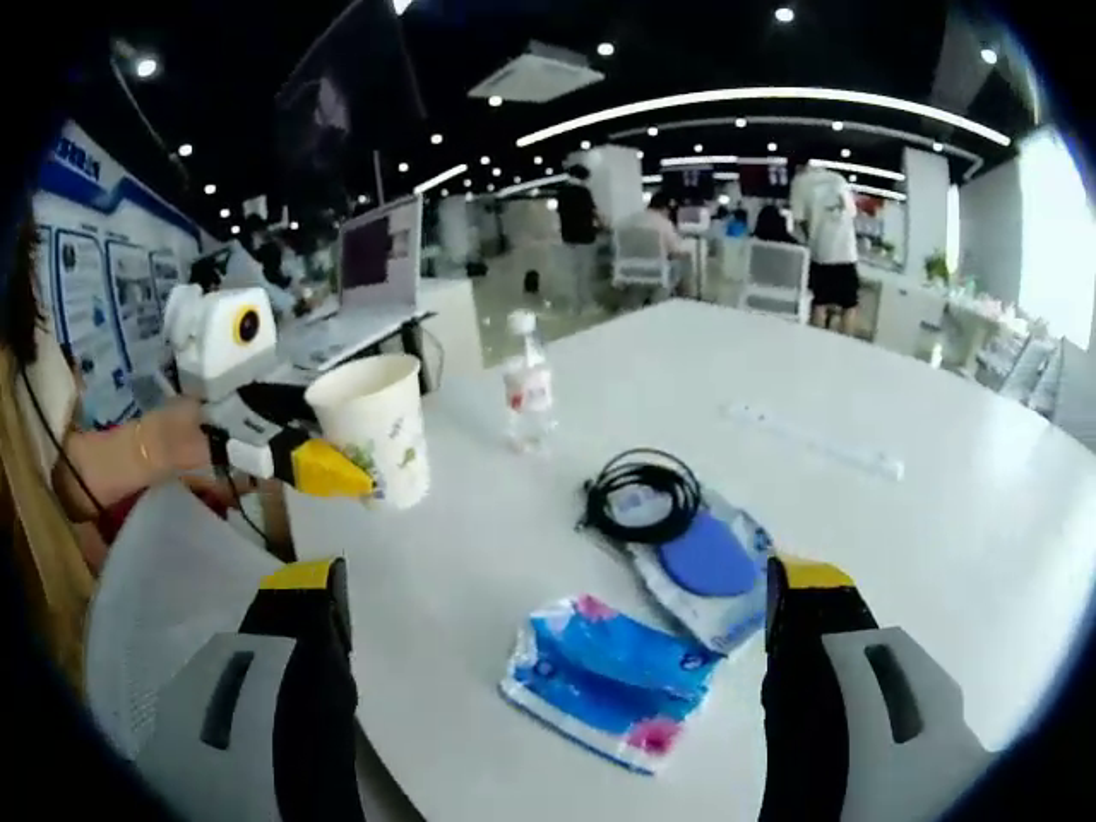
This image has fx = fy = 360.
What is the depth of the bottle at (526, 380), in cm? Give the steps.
Actual size ≈ 5.5 cm
Opposite edges: (504, 382), (550, 379)
Size in the image = √((550 - 504)² + (382 - 379)²) = 46 px
Depth = focal length × actual size / size in the image = 360 × 5.5 / 46 = 43.0 cm
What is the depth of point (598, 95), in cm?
313.7
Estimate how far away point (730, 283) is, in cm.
413.5
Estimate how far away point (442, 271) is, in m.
4.92
